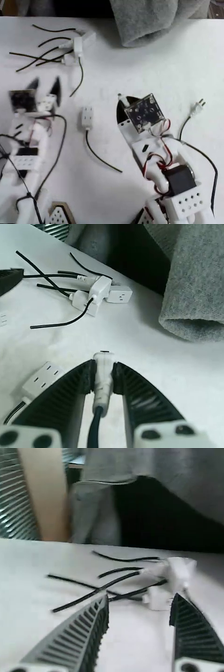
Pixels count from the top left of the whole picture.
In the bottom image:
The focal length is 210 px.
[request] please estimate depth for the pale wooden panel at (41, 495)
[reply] Its depth is about 105.2 cm.
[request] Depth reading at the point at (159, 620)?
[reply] It's about 26.5 cm away.
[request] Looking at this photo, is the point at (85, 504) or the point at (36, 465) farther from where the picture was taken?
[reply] the point at (36, 465)
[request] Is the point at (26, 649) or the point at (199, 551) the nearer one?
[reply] The point at (26, 649) is the nearer one.
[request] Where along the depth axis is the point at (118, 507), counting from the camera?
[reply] Roughly 44.6 cm from the viewpoint.
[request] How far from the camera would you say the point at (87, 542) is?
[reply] Approximately 45.0 cm.
